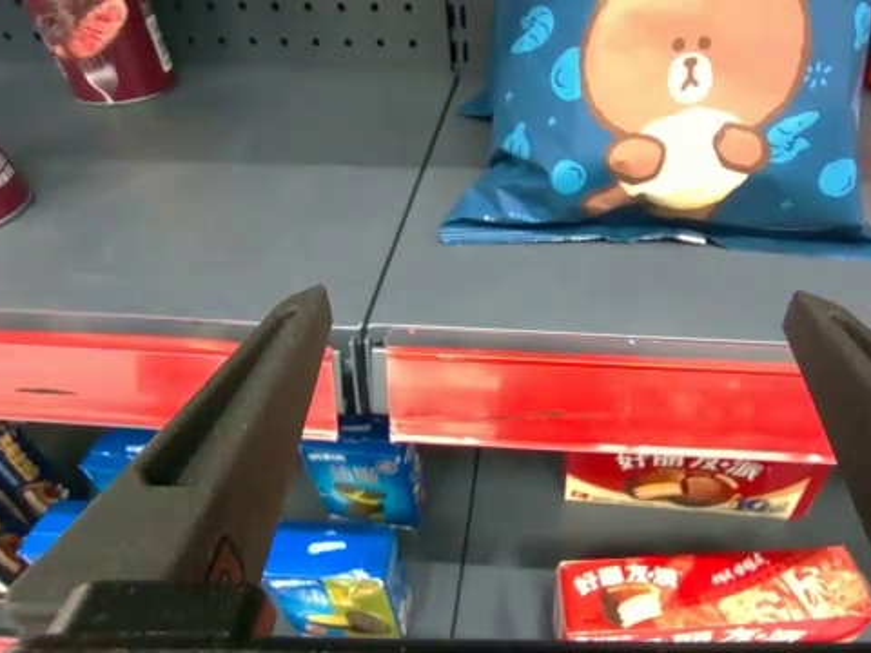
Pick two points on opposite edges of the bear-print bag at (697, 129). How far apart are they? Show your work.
Real span ≈ 16.6 cm
Edges: (492, 129), (855, 129)
Apparent span = 855 − 492 = 363 px
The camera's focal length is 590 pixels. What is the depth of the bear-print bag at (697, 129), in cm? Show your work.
Depth = focal length × real span / apparent span = 590 × 16.6 / 363 = 27.0 cm
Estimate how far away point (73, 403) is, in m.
0.25
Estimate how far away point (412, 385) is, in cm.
24.4
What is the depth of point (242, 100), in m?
0.42
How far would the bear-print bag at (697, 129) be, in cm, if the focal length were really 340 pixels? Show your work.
Depth = focal length × real span / apparent span = 340 × 16.6 / 363 = 15.5 cm
